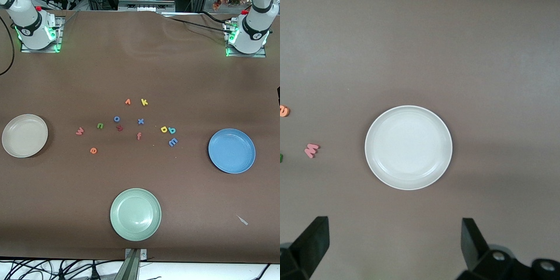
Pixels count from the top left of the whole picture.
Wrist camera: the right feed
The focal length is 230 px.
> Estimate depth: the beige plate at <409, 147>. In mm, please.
532 mm or so.
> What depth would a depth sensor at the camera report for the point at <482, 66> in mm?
About 502 mm from the camera.
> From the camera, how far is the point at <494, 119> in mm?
Depth: 528 mm.
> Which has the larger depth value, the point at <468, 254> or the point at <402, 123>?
Farther: the point at <402, 123>
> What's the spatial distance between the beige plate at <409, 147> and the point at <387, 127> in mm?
About 70 mm, straight-line.
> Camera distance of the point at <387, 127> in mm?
It's 517 mm away.
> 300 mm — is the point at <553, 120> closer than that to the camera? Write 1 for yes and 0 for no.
0
